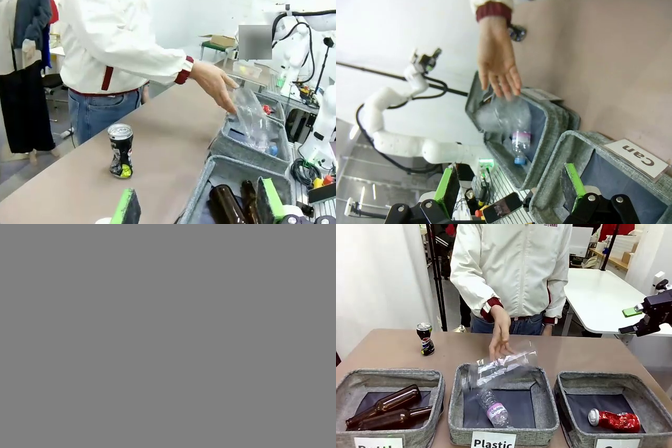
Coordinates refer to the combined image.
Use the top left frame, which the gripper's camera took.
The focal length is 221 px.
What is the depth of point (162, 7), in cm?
263.9
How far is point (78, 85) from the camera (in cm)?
70.6
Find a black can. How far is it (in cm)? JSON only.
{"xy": [121, 150], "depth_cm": 48.9}
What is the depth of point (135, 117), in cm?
80.4
